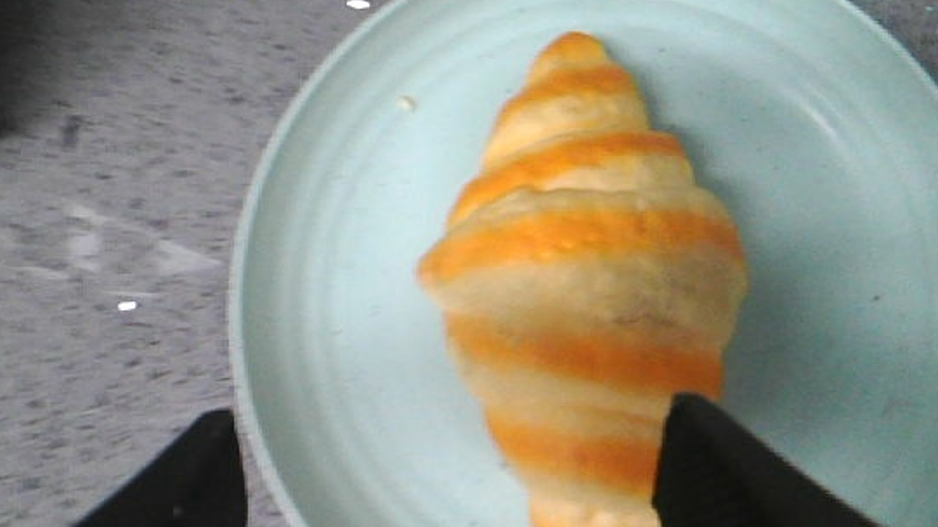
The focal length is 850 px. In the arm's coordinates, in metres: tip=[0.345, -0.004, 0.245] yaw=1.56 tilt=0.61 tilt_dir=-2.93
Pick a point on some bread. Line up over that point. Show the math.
Bread: at (583, 274)
Where the gripper would land: (520, 452)
Gap right in the image ≈ 0.019 m
Gap up in the image ≈ 0.040 m
Image right, in the arm's axes = (cos(yaw), sin(yaw)) = (cos(1.56), sin(1.56)) = (0.011, 1.000)
Image up, in the arm's axes = (-sin(yaw), cos(yaw)) = (-1.000, 0.011)
Move = gap right * image right + gap up * image up = 0.019 * (0.011, 1.000) + 0.040 * (-1.000, 0.011) = (-0.040, 0.019) m
New position = tip + move = (0.345, -0.004) + (-0.040, 0.019) = (0.305, 0.015) m
Distance to move = sqrt((-0.040)^2 + 0.019^2) = 0.044 m
Lined up before the move (within 0.02 m)? 0.044 >= 0.02, so no
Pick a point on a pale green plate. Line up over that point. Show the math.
Pale green plate: at (864, 356)
Where the gripper would land: (520, 452)
Gap right in the image ≈ 0.093 m
Gap up in the image ≈ 0.023 m
Image right, in the arm's axes = (cos(yaw), sin(yaw)) = (cos(1.56), sin(1.56)) = (0.011, 1.000)
Image up, in the arm's axes = (-sin(yaw), cos(yaw)) = (-1.000, 0.011)
Move = gap right * image right + gap up * image up = 0.093 * (0.011, 1.000) + 0.023 * (-1.000, 0.011) = (-0.022, 0.093) m
New position = tip + move = (0.345, -0.004) + (-0.022, 0.093) = (0.323, 0.089) m
Distance to move = sqrt((-0.022)^2 + 0.093^2) = 0.096 m
Lined up before the move (within 0.02 m)? 0.096 >= 0.02, so no
